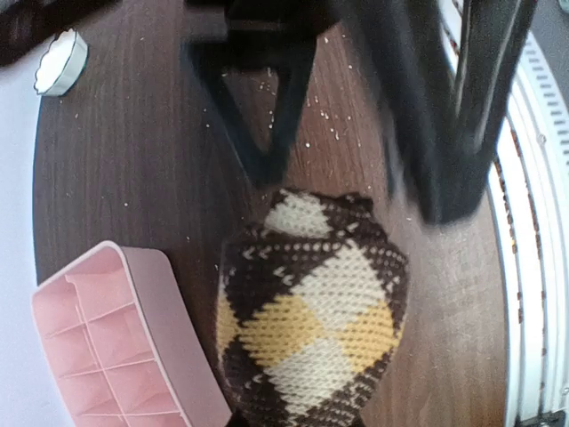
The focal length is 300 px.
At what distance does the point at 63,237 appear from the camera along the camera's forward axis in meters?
0.39

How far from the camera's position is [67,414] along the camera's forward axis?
39.9 centimetres

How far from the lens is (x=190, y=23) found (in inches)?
13.73

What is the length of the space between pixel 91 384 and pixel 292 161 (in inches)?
16.59

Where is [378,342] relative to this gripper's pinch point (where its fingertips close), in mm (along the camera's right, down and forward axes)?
(17, -28, -34)

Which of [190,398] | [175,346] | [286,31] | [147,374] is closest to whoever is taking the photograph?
[286,31]

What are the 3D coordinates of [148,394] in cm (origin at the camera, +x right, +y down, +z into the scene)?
(-18.0, 21.6, 30.5)

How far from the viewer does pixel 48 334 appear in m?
0.30

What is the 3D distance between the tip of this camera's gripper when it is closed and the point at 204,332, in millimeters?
251

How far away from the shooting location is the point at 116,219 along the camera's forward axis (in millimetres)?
357

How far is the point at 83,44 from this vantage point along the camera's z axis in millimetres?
399

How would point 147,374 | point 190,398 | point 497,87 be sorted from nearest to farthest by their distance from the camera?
point 497,87, point 190,398, point 147,374

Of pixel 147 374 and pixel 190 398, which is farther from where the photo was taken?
pixel 147 374

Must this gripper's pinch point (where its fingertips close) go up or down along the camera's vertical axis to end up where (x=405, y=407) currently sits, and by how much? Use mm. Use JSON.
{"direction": "down", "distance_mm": 137}

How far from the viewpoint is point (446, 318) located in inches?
9.82

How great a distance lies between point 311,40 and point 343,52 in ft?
0.62

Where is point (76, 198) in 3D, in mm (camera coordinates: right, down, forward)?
(-338, -37, 387)

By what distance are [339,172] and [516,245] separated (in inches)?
7.61

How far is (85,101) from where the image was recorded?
15.72 inches

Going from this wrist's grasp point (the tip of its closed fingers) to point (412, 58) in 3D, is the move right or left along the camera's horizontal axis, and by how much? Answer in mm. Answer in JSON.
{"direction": "right", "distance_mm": 17}

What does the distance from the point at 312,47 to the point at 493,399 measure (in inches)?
13.93

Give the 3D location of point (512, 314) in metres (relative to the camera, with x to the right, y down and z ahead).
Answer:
(0.217, 0.090, 0.230)

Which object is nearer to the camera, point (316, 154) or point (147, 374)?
point (316, 154)

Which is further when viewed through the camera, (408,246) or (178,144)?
(178,144)

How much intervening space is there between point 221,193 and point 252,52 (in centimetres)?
19.9

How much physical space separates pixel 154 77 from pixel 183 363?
366 mm

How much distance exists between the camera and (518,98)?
0.769 ft
